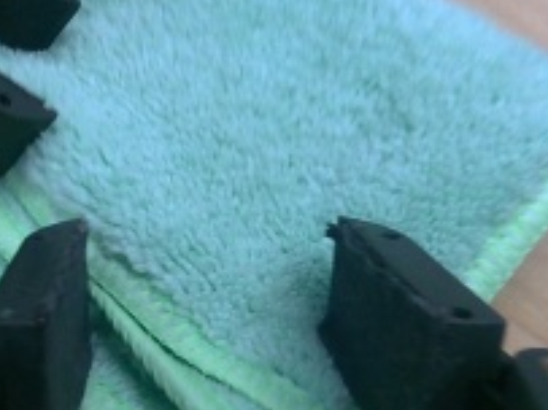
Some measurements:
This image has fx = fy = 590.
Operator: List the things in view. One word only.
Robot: Cloth
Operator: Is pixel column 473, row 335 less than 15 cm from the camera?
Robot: yes
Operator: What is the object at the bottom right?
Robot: A black gripper finger
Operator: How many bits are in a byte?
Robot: Eight bits
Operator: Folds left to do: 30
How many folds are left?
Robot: 30 folds
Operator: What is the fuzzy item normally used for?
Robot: Wiping and drying
